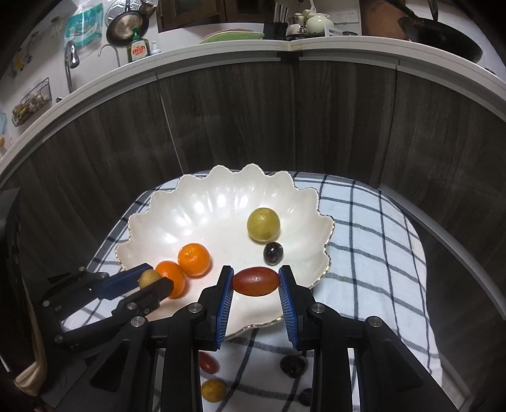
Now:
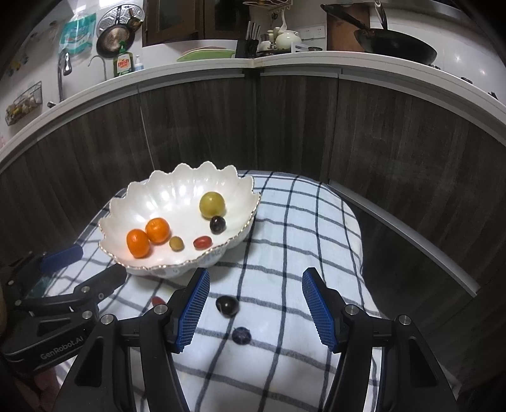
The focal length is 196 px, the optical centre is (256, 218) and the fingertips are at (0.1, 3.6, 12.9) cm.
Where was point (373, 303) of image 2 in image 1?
[435, 344]
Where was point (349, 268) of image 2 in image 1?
[419, 308]
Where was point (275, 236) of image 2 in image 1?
[342, 267]
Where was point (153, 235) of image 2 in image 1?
[190, 268]
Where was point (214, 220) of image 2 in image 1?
[270, 248]
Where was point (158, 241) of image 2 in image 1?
[196, 274]
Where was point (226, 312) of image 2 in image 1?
[292, 372]
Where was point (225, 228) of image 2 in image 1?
[282, 257]
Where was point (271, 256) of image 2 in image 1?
[340, 295]
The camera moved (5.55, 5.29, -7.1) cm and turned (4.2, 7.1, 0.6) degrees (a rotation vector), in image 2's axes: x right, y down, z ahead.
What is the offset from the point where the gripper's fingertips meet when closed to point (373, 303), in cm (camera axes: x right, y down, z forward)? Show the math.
Same point in image 1: (435, 344)
Lens distortion: too large to triangulate
Depth ≈ 21.0 cm
Right of the camera ≈ 15.8 cm
Down from the camera ≈ 11.4 cm
From the fingertips = (right, down, depth) - fingertips = (15.8, 11.4, 21.0) - (0.1, 3.6, 12.9) = (15.7, 7.8, 8.1) cm
Between the fingers? no
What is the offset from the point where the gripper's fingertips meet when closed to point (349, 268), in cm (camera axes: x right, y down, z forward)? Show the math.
Same point in image 1: (419, 308)
Lens distortion: too large to triangulate
Depth ≈ 25.2 cm
Right of the camera ≈ 13.4 cm
Down from the camera ≈ 7.2 cm
From the fingertips = (right, down, depth) - fingertips = (13.4, 7.2, 25.2) - (0.1, 3.6, 12.9) = (13.3, 3.6, 12.3) cm
Between the fingers? no
